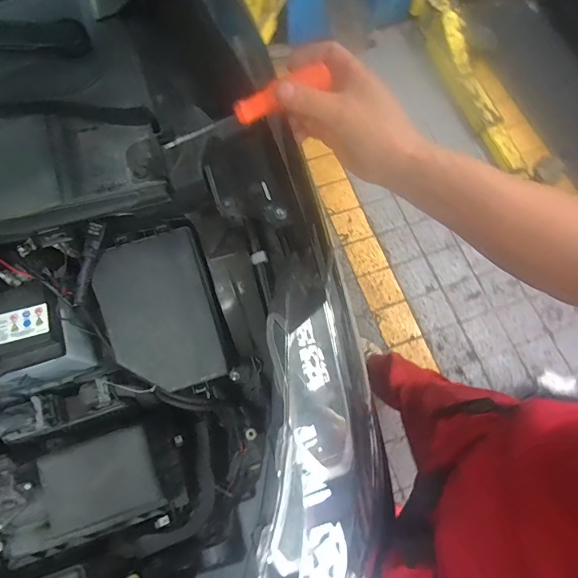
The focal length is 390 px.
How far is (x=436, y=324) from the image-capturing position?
59.14 inches

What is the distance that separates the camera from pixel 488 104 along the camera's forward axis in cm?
168.8

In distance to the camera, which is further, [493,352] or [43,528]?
[493,352]

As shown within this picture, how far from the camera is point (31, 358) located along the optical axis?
1.703ft

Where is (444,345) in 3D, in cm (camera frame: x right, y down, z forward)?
(58.9, 21.4, 147.5)

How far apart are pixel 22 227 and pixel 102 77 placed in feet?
0.743

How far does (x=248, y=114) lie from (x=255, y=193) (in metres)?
0.160

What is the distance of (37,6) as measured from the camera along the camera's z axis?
0.486 metres

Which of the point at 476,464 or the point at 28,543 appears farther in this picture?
the point at 28,543

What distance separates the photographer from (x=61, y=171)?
500mm

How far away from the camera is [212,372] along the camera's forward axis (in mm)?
557

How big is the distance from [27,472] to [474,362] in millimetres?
1389

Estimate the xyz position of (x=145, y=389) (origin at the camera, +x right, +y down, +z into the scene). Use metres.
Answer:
(-0.207, 0.146, 0.562)

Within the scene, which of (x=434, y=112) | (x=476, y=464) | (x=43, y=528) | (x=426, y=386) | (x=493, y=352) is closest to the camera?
(x=476, y=464)

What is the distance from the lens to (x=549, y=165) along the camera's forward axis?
1.466m

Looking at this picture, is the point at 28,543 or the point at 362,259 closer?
the point at 28,543

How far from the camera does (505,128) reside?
5.459 feet

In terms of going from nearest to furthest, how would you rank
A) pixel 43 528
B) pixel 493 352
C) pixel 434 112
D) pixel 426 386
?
pixel 43 528 < pixel 426 386 < pixel 493 352 < pixel 434 112

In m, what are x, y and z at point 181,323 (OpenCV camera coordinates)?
(-0.155, 0.050, 0.563)

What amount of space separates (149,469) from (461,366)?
4.012 ft

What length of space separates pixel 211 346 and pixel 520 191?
42.3cm

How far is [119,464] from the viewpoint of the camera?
0.534 m

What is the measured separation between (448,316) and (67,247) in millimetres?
1346
